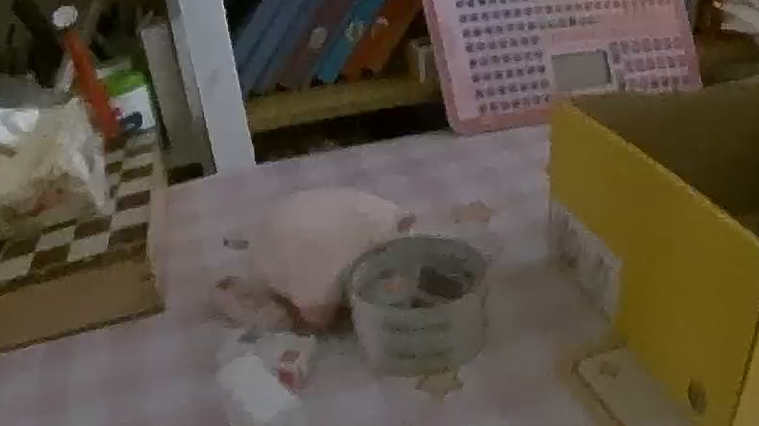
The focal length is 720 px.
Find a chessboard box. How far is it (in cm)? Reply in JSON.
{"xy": [80, 274], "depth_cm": 45.6}
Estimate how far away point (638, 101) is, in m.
0.43
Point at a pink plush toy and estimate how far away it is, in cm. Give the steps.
Position in the image: (302, 249)
Endpoints: (279, 294), (361, 191)
Size in pixels = sqrt((361 - 279)^2 + (294 - 191)^2) = 132 px
Actual size: about 8.4 cm
Depth = focal length * actual size / size in pixels = 720 * 8.4 / 132 = 45.8 cm
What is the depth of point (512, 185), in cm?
59.0
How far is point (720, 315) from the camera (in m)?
0.30
